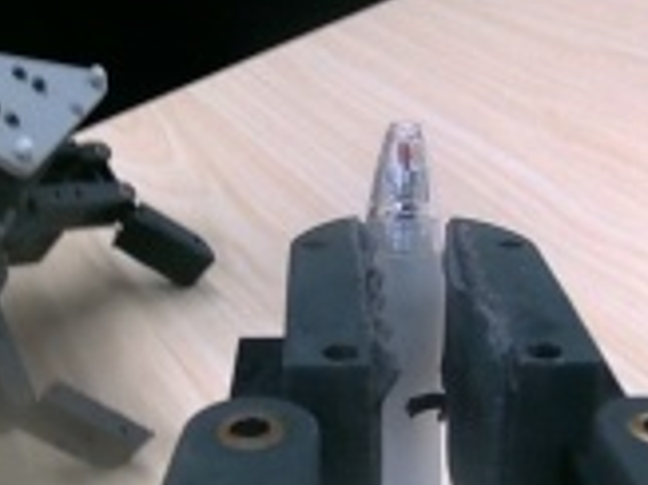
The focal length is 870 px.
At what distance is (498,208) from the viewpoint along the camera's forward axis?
391 millimetres

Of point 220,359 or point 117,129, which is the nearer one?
point 220,359

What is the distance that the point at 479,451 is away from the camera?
0.083 m

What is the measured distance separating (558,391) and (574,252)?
298 millimetres

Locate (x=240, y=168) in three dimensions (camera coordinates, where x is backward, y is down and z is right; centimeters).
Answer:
(-45.2, -3.8, -4.3)

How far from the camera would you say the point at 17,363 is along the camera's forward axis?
28.7 cm

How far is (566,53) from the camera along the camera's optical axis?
0.495 meters

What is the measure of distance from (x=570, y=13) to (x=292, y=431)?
1.678 ft

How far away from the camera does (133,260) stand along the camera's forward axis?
1.336ft

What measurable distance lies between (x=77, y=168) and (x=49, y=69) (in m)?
0.074

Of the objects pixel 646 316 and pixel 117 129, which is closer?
pixel 646 316

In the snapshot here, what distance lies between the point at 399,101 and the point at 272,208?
11.0cm

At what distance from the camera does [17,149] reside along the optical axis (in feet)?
0.865

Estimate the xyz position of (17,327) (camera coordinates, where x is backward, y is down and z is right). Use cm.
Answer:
(-38.3, 3.8, -13.5)

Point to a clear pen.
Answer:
(403,188)

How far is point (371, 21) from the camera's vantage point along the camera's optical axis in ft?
1.865

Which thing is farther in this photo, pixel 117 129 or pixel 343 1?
pixel 343 1

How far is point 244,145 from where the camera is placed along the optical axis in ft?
1.545
